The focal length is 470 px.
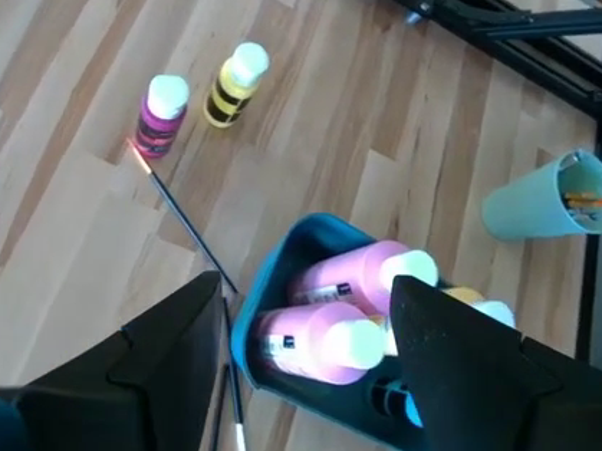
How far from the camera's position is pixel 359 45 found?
0.526 meters

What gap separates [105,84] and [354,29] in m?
0.283

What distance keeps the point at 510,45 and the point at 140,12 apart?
0.454m

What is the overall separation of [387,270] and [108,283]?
22.3cm

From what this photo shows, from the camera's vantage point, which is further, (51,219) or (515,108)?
(515,108)

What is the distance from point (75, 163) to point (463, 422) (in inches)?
14.90

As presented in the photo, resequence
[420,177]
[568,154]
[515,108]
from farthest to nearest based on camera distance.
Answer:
[515,108]
[420,177]
[568,154]

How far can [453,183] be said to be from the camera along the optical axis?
0.537 metres

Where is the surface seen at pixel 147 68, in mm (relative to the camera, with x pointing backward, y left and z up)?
(-420, 142, 146)

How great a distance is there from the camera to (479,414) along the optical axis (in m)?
0.073

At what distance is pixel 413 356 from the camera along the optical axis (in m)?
0.095

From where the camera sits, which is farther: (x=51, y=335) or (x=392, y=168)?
(x=392, y=168)

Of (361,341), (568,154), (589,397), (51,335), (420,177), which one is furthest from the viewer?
(420,177)

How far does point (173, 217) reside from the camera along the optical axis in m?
0.401

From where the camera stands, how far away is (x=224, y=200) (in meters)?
0.424

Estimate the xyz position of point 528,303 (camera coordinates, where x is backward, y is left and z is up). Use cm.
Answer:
(-54.4, -25.6, -8.9)

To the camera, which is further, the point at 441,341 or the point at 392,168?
the point at 392,168

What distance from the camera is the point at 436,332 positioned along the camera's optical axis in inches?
3.35

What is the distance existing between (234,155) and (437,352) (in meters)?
0.373

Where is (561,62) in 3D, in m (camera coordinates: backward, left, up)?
(-0.645, -0.349, 0.220)

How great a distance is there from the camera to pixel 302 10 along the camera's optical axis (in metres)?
0.505

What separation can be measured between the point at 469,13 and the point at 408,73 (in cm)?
11.3

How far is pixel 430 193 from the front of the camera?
52.2cm
